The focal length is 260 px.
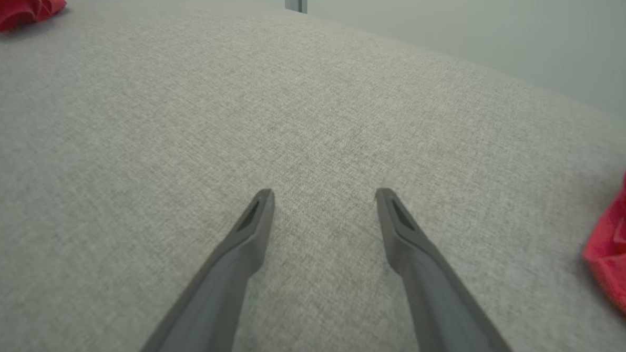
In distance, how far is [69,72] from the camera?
0.178m

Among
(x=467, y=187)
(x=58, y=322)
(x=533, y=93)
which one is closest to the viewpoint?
(x=58, y=322)

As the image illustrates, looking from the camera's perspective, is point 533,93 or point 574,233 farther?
point 533,93

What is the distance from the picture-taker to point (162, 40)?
0.212 meters

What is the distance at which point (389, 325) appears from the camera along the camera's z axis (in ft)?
0.264

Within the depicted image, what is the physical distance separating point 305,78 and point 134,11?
23.5 centimetres

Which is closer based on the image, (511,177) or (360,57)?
(511,177)

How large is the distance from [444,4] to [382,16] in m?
0.127

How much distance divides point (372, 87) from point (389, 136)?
49 mm

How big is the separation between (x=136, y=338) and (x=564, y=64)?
0.616 meters

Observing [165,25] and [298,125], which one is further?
[165,25]

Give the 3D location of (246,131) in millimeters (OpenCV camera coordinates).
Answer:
(-35, -24, 137)

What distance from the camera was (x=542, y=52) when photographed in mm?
412

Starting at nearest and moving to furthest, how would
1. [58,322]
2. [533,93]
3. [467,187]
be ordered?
[58,322] < [467,187] < [533,93]

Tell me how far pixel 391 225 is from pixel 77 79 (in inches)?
8.78

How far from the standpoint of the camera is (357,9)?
0.572 metres

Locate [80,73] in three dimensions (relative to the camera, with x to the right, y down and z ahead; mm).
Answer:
(-164, -72, 176)

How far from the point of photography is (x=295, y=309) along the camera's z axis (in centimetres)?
8.3

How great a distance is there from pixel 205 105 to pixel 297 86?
58mm

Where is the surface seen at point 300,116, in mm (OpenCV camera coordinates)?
(-7, -34, 146)

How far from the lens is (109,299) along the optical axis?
0.086 metres

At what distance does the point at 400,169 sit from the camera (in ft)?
0.399

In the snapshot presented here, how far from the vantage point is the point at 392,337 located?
7.9cm
